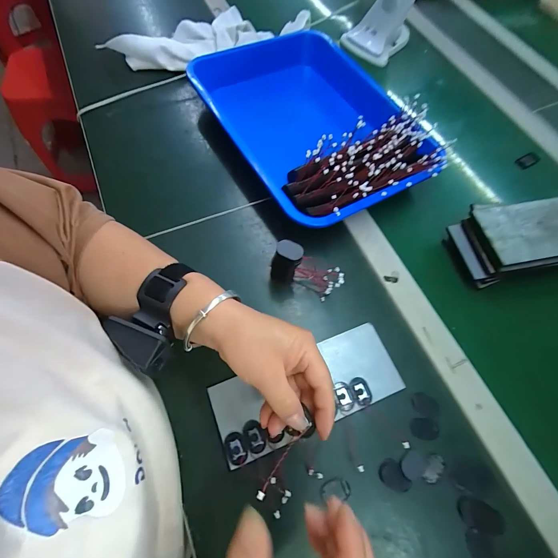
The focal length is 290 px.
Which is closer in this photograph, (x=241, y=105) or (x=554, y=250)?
(x=554, y=250)

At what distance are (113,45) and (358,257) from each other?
22.47 inches

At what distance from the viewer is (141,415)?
9.24 inches

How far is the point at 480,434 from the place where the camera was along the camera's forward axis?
12.05 inches

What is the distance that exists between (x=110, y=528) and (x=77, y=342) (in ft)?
0.40

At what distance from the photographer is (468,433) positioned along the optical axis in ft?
1.00

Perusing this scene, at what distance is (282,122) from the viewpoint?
55.7cm

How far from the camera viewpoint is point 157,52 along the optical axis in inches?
19.70

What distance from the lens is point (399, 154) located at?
1.217 feet

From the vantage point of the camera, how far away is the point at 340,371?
0.32 metres

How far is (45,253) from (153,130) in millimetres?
335

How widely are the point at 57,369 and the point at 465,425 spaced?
14.58 inches

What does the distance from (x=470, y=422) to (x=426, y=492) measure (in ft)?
0.28

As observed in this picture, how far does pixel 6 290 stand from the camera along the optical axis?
0.588 feet

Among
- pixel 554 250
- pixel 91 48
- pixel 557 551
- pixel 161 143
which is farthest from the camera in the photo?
pixel 91 48

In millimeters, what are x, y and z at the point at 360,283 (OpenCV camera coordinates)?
(102, 6, 369)

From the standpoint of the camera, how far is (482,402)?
0.32 metres

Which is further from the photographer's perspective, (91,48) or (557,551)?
(91,48)

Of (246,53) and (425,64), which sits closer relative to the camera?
(246,53)

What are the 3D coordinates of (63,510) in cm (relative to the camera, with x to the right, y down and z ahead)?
(-13.4, 14.4, 18.3)

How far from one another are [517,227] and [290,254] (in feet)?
0.95

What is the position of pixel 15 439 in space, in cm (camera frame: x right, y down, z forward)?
(-14.9, 9.1, 16.6)

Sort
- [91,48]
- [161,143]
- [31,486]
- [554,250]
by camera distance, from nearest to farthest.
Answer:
[31,486] → [554,250] → [161,143] → [91,48]
